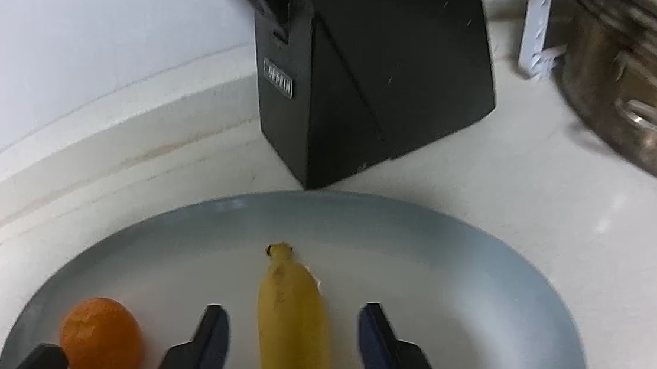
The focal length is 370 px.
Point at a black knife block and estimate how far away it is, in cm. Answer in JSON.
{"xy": [376, 19], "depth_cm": 15.9}
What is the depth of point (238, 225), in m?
0.21
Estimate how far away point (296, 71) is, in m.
0.18
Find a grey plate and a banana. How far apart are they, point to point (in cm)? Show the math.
Grey plate: pixel (512, 284), depth ~ 15.1 cm
Banana: pixel (293, 361), depth ~ 14.2 cm
Gap across the image ~ 10.9 cm
Depth gap = 15.1 - 14.2 = 0.9 cm
Distance = sqrt(gap across the image**2 + depth gap**2) = sqrt(10.9**2 + 0.9**2) = 10.9 cm
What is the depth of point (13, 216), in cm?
27.9
